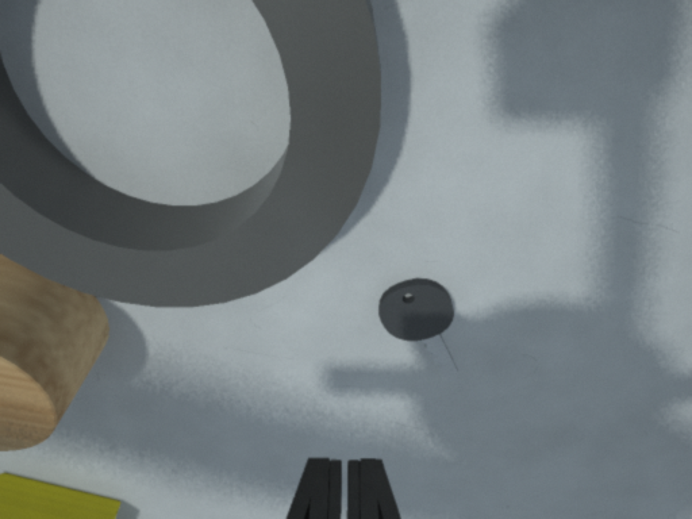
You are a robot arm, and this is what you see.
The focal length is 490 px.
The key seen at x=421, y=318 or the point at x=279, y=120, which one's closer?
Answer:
The point at x=279, y=120.
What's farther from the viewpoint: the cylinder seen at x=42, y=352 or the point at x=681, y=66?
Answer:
The cylinder seen at x=42, y=352.
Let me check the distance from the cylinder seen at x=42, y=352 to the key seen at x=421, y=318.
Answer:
Around 11.6 cm.
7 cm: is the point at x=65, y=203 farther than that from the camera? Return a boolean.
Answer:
True
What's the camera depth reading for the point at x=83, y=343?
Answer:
Around 15.9 cm.
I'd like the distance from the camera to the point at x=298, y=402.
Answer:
Around 19.8 cm.
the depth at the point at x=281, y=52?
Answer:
Around 9.8 cm.
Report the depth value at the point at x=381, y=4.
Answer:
Around 11.4 cm.
